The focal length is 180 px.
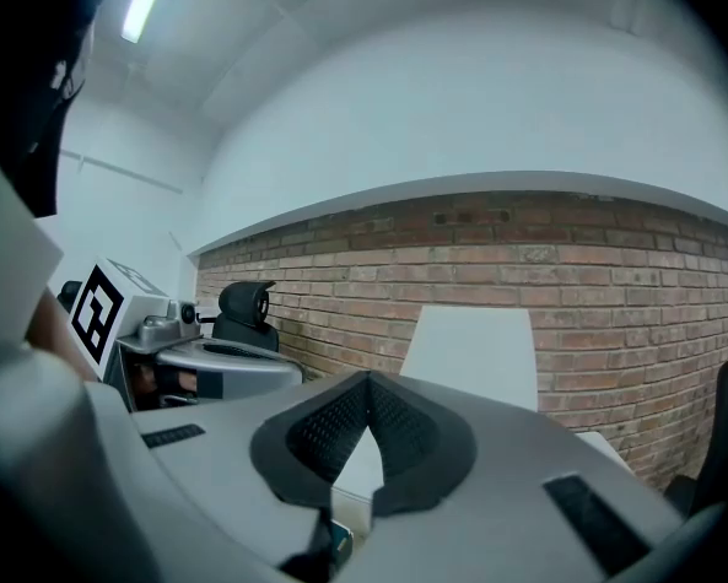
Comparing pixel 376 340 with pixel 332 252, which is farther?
pixel 332 252

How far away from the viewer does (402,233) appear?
0.574 metres

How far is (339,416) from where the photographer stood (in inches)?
3.14

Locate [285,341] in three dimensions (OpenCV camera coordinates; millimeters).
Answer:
(-360, 231, 807)

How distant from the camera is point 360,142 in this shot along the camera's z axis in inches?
19.98

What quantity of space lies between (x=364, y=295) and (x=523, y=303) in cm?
47.7

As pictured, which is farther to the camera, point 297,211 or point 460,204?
point 297,211

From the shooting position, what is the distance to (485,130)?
0.328 metres

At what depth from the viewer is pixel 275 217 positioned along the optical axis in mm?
703

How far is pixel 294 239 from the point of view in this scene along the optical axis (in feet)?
2.703

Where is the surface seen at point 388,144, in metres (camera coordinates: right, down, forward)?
(0.070, -0.435, 0.458)

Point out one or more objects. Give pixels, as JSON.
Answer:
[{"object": "packet", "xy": [334, 545]}]

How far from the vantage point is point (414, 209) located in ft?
1.827

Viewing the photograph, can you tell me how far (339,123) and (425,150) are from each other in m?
0.406

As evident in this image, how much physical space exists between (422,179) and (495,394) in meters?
0.465

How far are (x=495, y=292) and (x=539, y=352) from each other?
0.205 m

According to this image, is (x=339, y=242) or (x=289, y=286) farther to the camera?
(x=289, y=286)

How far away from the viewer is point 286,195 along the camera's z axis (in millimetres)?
659
